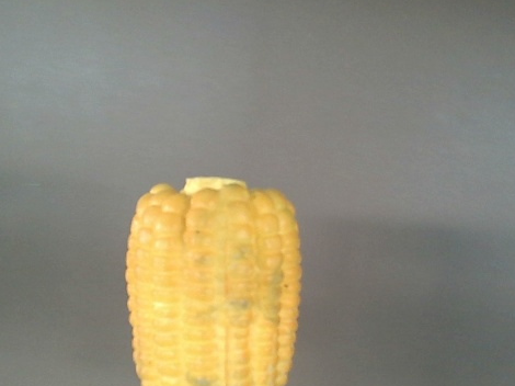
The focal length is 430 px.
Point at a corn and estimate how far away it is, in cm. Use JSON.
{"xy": [215, 259], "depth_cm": 10.9}
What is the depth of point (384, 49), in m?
0.336
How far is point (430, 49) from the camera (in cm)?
33.4
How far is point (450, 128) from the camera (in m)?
0.345
